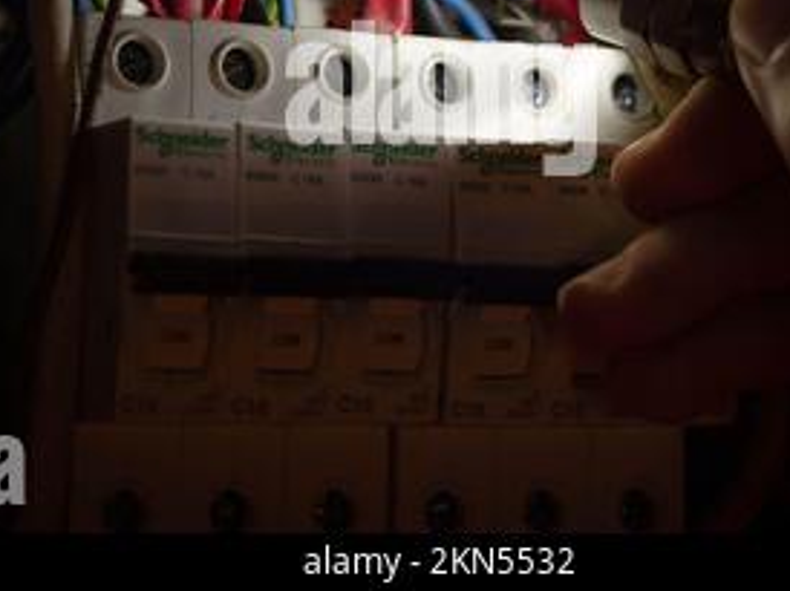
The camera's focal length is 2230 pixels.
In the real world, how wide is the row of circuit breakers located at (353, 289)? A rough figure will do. The row of circuit breakers located at (353, 289) is roughly 11cm across.
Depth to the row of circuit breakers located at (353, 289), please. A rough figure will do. The photo places the row of circuit breakers located at (353, 289) at a depth of 40cm.
